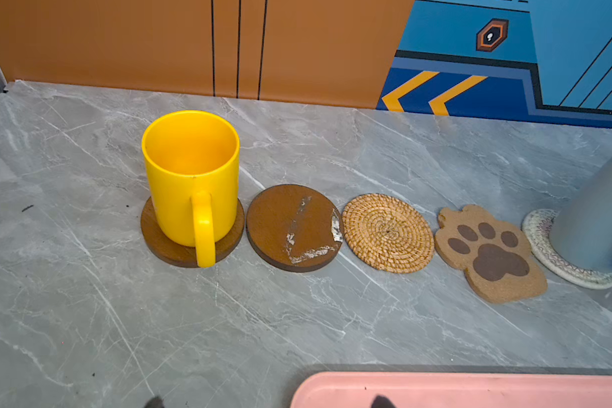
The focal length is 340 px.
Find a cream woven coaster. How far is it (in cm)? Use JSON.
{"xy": [388, 236], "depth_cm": 38.0}
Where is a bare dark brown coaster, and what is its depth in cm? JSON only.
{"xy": [295, 238], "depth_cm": 35.8}
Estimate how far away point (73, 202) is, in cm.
37.2
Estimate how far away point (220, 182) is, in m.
0.276
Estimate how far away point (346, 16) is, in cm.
47.3
